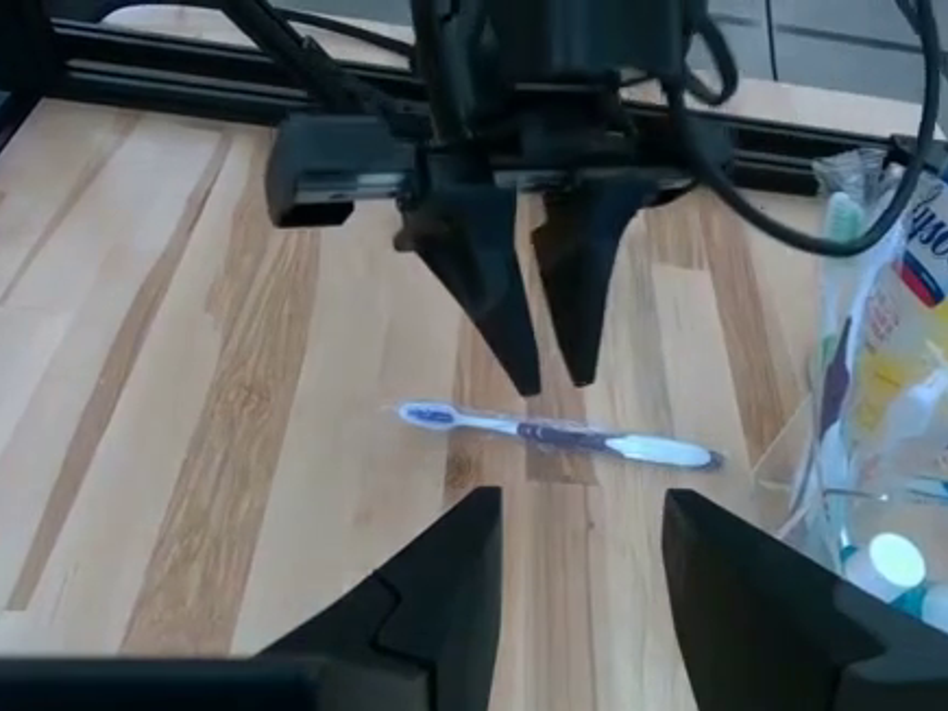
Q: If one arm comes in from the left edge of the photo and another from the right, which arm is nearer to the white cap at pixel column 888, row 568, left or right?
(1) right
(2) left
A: 1
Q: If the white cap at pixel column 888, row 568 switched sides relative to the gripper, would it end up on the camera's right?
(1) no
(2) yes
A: 1
